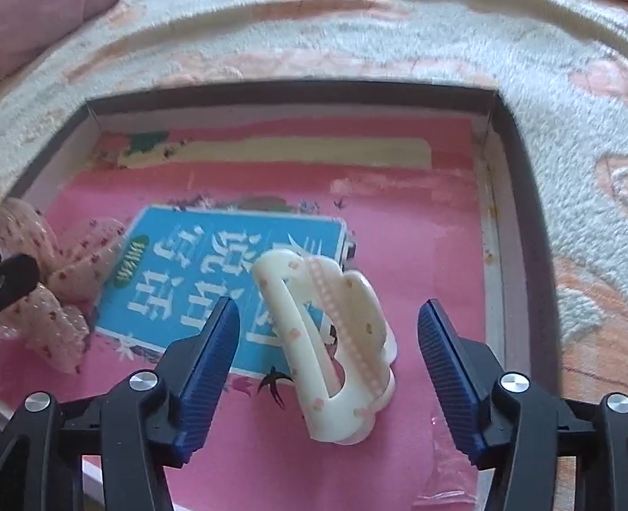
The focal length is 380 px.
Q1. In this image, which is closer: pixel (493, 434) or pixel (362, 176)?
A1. pixel (493, 434)

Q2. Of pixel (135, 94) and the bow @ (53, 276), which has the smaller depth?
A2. the bow @ (53, 276)

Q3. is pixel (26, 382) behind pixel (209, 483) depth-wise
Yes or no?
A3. yes

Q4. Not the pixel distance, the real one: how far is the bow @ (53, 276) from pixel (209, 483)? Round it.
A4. roughly 13 centimeters

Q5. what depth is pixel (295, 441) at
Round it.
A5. roughly 13 centimeters

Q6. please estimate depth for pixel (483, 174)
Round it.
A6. roughly 19 centimeters

